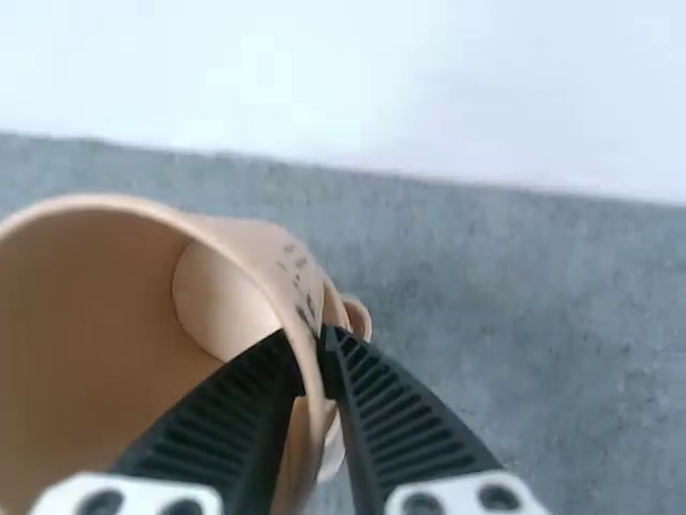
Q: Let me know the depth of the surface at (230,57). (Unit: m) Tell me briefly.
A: Roughly 0.396 m.
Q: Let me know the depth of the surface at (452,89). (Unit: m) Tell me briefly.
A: Roughly 0.382 m.
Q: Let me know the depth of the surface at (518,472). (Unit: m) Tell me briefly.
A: Roughly 0.333 m.
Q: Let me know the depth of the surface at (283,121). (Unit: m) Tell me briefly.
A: Roughly 0.445 m.
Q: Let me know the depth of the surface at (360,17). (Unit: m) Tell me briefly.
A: Roughly 0.349 m.
